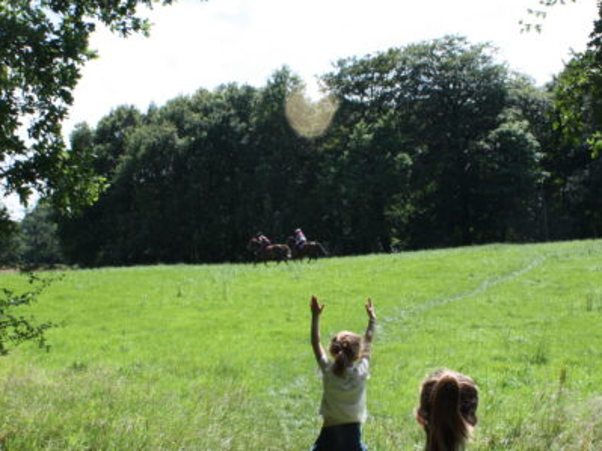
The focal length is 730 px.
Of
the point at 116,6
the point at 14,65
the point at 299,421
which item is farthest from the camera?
the point at 299,421

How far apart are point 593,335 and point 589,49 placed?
1416 cm

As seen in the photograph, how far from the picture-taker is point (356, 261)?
37.1 m

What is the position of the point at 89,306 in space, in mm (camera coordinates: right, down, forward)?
(-7256, 2798, 24913)

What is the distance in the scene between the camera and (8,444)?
327 inches

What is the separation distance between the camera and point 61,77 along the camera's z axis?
7659 millimetres

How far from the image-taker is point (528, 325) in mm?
20070

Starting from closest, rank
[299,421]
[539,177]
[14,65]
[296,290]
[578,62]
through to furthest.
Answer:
1. [578,62]
2. [14,65]
3. [299,421]
4. [296,290]
5. [539,177]

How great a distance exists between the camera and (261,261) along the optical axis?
4223cm

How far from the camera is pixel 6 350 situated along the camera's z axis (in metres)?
8.40

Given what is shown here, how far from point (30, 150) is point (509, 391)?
9160 mm

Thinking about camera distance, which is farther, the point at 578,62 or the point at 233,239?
the point at 233,239

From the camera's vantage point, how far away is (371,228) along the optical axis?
6597 cm

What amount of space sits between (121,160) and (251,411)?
6522 cm

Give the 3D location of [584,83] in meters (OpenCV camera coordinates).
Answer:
(2.29, -1.15, 6.06)

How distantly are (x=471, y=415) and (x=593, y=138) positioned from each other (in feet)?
10.4

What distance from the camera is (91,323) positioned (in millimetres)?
21647

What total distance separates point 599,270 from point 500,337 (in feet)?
44.9

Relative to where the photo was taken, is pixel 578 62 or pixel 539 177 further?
pixel 539 177

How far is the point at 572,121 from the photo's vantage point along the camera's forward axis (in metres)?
6.39

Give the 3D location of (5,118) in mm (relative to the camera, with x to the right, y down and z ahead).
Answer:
(-3002, -1086, 7364)

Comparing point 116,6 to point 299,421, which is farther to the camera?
point 299,421

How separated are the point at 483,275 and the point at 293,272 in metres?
8.19
